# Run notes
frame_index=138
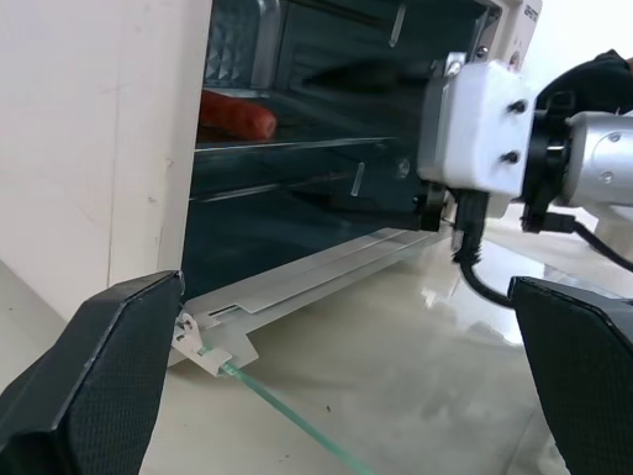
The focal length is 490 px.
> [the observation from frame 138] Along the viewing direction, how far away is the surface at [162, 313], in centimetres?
8.8 cm.
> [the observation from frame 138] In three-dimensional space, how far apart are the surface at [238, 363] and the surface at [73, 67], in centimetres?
11.5 cm.
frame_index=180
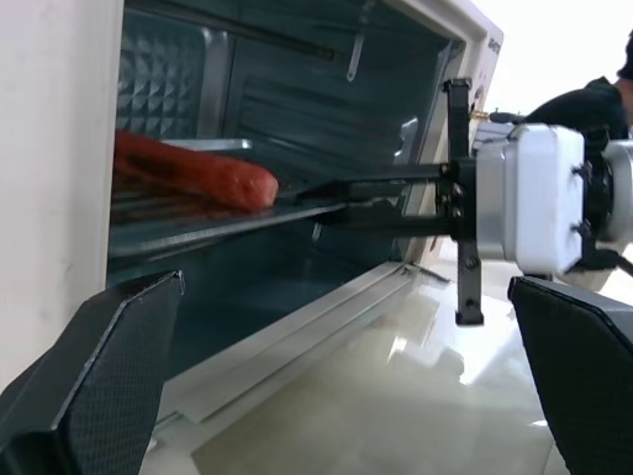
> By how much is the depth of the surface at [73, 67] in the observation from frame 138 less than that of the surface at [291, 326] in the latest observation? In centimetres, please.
10.5 cm.
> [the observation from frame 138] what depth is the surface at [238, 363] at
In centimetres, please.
18.3 cm.
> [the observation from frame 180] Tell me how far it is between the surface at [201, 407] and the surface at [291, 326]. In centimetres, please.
8.3 cm.
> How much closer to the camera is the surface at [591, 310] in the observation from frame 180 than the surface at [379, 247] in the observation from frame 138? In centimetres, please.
20.3 cm.
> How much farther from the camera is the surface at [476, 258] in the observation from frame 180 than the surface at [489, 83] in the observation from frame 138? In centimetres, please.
4.0 cm.
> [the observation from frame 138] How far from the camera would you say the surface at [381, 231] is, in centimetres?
30.8 cm.
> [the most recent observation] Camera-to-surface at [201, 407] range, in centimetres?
17.8 cm.
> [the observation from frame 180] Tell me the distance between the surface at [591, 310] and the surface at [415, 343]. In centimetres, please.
24.8 cm.
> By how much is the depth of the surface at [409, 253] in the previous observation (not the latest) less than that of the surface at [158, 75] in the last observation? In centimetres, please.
10.7 cm.
